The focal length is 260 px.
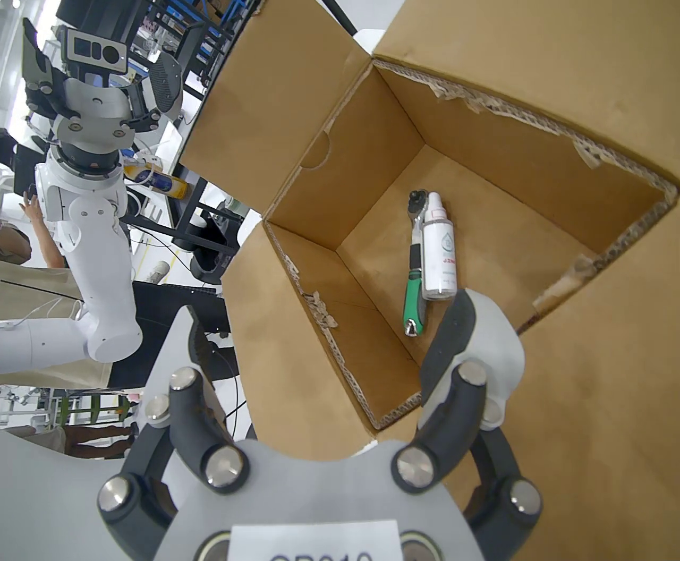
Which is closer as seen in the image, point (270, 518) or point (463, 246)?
point (270, 518)

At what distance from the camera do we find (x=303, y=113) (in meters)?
0.31

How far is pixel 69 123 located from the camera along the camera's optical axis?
21.8 cm

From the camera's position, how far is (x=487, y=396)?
0.249ft

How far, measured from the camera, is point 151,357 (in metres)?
0.86

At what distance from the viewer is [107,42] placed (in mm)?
258

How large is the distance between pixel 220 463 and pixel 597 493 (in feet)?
0.60

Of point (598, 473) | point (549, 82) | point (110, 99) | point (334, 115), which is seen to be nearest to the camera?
point (598, 473)

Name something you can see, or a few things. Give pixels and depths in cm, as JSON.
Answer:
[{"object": "green-handled ratchet wrench", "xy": [414, 276], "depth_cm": 34.4}, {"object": "white spray bottle", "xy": [439, 251], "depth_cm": 31.5}]

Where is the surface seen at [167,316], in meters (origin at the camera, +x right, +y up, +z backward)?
(-0.604, -0.167, -0.905)

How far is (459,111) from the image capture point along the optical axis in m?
0.24

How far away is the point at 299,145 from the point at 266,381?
0.29 meters

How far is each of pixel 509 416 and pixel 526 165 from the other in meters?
0.20

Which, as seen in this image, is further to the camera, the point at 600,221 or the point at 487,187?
the point at 487,187

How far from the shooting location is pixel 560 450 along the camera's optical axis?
128 mm

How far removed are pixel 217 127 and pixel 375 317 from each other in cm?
31.4

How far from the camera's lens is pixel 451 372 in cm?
7.6

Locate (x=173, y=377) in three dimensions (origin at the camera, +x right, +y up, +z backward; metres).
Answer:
(-0.049, -0.032, -0.075)
